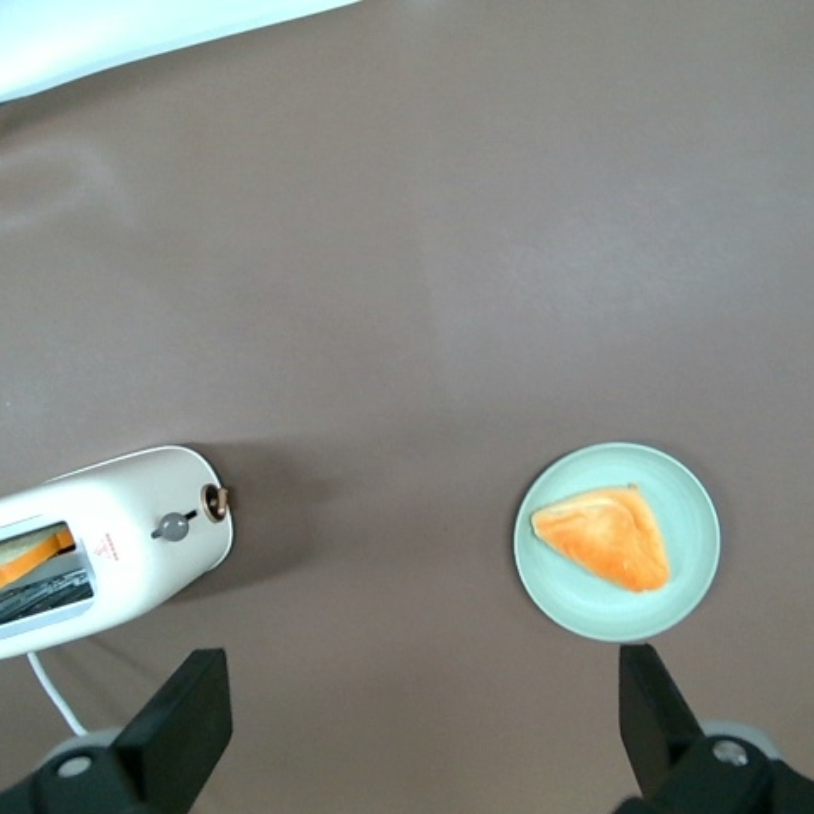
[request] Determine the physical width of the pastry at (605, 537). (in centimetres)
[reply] ~9.1 centimetres
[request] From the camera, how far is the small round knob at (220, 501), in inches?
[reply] ~25.4 inches
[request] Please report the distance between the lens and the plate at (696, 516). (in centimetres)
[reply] ~65.0 centimetres
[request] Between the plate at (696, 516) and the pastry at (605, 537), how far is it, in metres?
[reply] ~0.101 metres
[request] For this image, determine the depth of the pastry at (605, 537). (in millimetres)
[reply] ~620 millimetres
